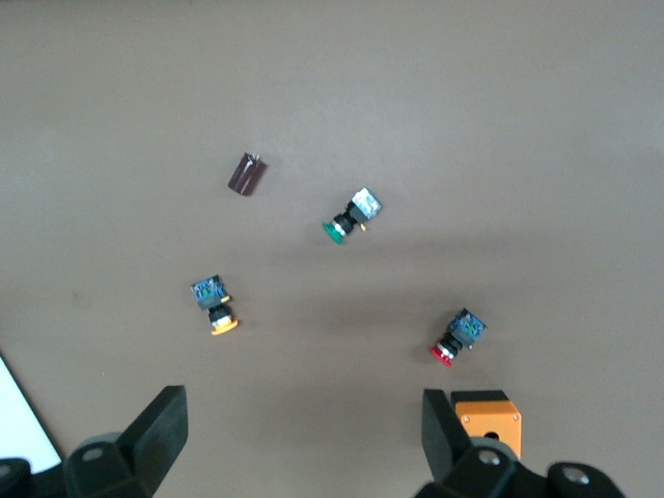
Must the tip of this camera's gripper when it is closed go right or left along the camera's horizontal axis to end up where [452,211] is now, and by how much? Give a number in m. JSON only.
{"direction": "right", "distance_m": 0.171}

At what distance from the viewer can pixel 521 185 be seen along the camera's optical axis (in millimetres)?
534

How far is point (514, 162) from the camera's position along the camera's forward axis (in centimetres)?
53.0

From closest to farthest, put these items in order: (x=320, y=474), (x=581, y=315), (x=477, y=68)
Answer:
(x=477, y=68), (x=581, y=315), (x=320, y=474)

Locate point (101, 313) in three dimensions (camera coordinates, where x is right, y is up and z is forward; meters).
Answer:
(-0.350, -0.095, 0.598)

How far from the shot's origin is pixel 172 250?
576mm

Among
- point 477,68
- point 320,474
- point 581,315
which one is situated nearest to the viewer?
point 477,68

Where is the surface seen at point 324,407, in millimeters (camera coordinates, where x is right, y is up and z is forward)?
(-16, -235, 600)

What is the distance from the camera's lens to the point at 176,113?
546 mm

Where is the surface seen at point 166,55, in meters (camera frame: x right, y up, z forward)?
(-0.226, 0.262, 0.535)

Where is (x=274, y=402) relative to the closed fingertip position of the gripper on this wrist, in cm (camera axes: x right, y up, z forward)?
(-8.0, -16.9, 44.0)

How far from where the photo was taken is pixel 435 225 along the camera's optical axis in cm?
54.9

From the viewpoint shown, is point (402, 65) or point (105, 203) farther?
point (105, 203)

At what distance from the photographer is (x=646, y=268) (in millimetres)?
540

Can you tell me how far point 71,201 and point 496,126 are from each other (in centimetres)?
60.2

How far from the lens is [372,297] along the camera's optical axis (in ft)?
1.869

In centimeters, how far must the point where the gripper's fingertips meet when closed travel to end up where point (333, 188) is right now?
41.1

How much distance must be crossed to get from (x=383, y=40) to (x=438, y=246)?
28.0 centimetres

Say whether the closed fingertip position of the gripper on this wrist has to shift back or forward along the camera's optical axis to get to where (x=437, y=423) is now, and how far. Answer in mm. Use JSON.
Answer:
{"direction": "back", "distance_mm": 39}

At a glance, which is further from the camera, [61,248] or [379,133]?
[61,248]

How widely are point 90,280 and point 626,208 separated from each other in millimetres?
759

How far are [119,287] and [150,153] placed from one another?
0.668 ft

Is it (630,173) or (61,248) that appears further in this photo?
(61,248)

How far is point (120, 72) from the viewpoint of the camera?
1.778ft

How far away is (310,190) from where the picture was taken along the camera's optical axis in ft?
1.809

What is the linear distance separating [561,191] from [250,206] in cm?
42.1

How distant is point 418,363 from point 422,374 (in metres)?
0.017
